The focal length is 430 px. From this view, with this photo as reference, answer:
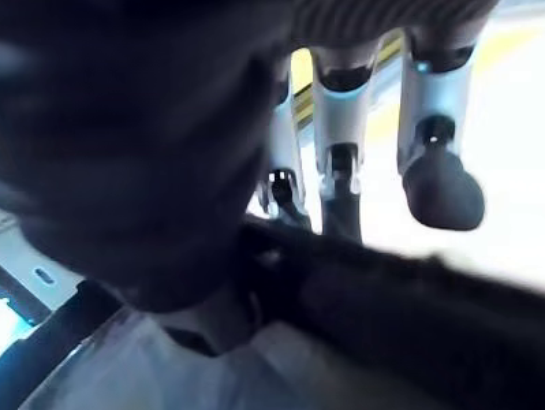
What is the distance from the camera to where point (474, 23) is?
9.6 cm

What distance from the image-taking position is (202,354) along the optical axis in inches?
3.92

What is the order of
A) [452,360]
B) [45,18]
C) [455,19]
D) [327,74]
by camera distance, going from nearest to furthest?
[45,18] < [452,360] < [455,19] < [327,74]

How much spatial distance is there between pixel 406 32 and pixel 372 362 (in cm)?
7.1

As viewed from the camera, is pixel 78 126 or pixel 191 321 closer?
pixel 78 126

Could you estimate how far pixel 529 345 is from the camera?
0.216ft

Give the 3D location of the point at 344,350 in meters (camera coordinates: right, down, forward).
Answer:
(0.014, 0.029, 0.084)

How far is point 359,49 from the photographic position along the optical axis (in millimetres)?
110

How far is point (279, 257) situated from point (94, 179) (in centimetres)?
4.3

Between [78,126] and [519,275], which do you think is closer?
[78,126]

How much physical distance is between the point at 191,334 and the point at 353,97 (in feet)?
0.280

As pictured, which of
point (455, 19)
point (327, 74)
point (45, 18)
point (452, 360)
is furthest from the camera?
point (327, 74)

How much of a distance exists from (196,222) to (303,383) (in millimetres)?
40

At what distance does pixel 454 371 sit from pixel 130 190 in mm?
59

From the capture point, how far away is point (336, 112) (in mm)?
138

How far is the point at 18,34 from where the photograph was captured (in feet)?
0.166

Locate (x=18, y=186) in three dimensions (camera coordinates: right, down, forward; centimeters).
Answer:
(-3.8, -0.3, 6.2)

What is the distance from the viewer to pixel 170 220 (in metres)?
0.068

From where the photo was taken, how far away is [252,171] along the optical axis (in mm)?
76

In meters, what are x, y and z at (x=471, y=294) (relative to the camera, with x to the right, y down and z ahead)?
(0.033, 0.015, 0.075)

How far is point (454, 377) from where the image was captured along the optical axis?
7.1 centimetres

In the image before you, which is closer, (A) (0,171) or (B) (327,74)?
(A) (0,171)
